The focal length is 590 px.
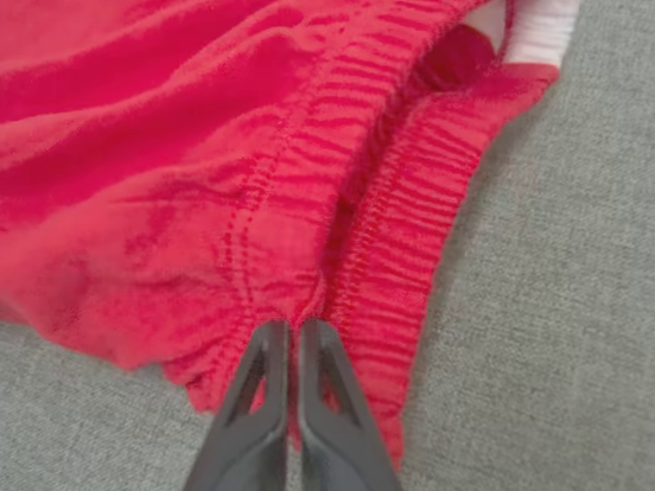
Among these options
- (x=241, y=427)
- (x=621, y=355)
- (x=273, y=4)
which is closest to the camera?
(x=241, y=427)

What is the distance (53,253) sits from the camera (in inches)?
5.14

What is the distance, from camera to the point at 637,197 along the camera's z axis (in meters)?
0.128

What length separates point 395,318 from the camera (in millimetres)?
120

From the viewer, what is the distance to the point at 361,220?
124 mm

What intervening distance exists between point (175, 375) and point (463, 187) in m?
0.075

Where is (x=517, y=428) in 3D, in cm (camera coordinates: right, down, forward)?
(3.7, 3.5, 11.1)

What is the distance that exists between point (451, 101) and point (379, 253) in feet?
0.132

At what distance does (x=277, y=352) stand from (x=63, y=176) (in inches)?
3.50

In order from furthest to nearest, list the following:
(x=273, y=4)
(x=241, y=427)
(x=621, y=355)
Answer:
1. (x=273, y=4)
2. (x=621, y=355)
3. (x=241, y=427)

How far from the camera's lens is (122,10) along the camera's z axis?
6.67 inches

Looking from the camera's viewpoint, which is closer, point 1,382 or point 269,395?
point 269,395

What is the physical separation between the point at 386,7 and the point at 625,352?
3.29 inches

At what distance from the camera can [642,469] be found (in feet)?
0.339

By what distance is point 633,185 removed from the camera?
130mm

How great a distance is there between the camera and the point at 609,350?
11.4 centimetres

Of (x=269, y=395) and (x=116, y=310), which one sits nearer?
(x=269, y=395)

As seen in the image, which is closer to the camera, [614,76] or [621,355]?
[621,355]

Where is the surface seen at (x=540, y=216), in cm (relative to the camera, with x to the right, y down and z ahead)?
(4.7, -0.6, 13.1)

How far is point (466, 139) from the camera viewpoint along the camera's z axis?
5.17 inches

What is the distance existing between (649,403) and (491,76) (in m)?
0.079

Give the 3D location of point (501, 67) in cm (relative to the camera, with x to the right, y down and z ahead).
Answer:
(4.1, -4.2, 14.0)

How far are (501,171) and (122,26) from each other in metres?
0.113
